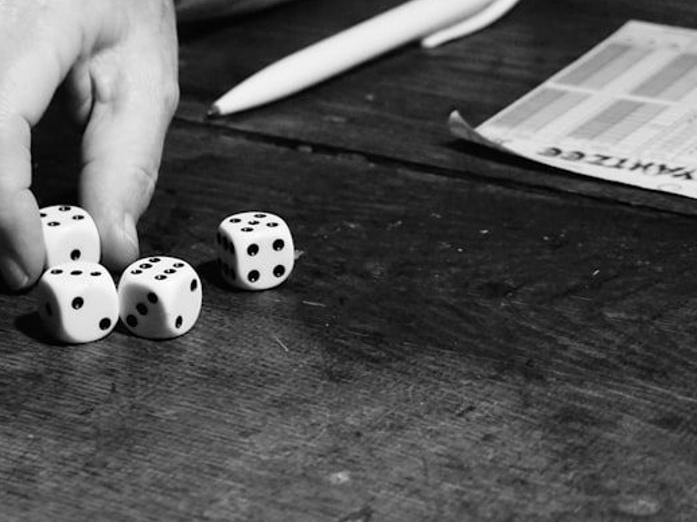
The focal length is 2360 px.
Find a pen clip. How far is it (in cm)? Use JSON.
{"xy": [491, 8], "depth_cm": 64.0}
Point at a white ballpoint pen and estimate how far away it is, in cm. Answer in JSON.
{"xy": [389, 34], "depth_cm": 60.9}
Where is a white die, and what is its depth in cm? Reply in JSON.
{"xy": [159, 296], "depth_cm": 47.2}
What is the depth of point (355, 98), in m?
0.593
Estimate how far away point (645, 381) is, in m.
0.457
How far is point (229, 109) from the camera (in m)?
0.584
